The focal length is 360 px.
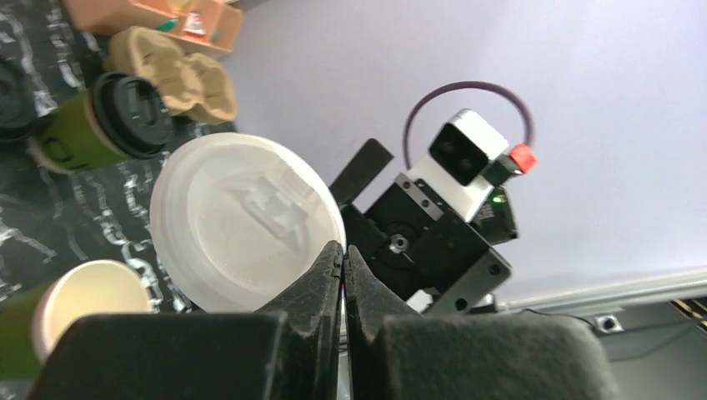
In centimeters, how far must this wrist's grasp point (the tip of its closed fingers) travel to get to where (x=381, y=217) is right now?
13.5

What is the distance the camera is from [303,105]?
0.776m

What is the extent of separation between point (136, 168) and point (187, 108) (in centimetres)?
10.8

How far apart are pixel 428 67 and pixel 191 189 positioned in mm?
651

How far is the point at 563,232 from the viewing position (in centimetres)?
75.2

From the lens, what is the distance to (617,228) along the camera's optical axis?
72.6 cm

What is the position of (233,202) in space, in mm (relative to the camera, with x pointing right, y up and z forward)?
(-50, 1, 158)

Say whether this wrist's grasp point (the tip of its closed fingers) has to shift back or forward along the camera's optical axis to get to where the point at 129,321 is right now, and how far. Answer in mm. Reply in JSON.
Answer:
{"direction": "back", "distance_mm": 117}

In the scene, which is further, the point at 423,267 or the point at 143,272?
the point at 143,272

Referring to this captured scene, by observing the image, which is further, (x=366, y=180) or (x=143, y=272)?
(x=143, y=272)

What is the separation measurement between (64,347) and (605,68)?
0.830 m

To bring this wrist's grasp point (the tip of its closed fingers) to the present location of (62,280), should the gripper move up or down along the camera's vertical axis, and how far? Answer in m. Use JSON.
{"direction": "down", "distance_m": 0.037}

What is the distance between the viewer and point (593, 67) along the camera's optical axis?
2.129 feet

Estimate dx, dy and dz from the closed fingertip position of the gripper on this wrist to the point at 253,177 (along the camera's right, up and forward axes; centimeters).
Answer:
(-3.8, 2.9, 0.4)

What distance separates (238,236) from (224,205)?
1.5cm

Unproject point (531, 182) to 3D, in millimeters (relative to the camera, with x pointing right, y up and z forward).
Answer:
(377, 44, 733)

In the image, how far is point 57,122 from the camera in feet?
1.112

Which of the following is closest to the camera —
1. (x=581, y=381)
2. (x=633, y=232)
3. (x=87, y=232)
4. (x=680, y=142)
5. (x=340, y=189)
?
(x=581, y=381)

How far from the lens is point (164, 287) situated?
477mm

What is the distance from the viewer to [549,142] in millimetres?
702

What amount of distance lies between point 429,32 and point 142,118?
0.549m

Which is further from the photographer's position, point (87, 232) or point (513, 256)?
point (513, 256)

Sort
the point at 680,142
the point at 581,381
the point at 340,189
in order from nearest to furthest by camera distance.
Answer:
the point at 581,381, the point at 340,189, the point at 680,142

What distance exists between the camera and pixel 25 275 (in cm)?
32.8

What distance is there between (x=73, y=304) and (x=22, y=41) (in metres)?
0.315

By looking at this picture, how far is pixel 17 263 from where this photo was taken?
0.324 metres

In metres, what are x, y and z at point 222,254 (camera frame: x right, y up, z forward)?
(-0.057, -0.023, 0.165)
